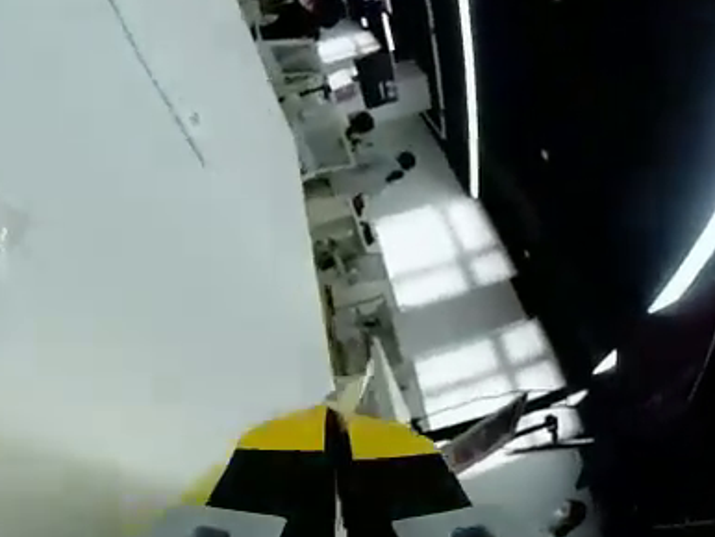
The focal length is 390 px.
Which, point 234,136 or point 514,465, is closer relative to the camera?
point 234,136

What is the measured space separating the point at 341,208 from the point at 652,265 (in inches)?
121.82

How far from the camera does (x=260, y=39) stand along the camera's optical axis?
211.5 centimetres

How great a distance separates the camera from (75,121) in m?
0.165

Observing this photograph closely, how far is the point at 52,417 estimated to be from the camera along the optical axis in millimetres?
114

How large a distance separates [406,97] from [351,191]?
3.501 meters

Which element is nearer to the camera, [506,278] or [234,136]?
[234,136]

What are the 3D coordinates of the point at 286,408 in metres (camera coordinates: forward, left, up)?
(0.399, 0.074, -0.151)

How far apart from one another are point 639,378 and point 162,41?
0.937 meters

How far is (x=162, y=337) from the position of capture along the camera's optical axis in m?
0.217

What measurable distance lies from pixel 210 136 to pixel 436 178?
236.64 inches

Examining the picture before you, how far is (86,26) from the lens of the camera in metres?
0.174

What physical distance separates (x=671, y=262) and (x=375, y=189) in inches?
106.40

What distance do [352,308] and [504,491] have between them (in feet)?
9.727

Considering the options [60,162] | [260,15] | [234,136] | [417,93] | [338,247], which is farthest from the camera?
[417,93]

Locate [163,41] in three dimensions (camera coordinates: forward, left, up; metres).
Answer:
(0.297, 0.186, 0.214)

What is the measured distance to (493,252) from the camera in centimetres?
539.6

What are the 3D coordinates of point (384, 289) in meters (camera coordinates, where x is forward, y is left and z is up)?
(5.138, -0.351, -0.280)

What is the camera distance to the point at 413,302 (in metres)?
5.167

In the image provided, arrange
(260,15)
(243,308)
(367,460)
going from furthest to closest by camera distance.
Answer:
(260,15), (243,308), (367,460)

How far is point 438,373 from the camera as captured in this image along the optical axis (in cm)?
467.4

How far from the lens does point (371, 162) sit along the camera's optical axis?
3.467 meters

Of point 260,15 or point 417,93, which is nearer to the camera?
point 260,15
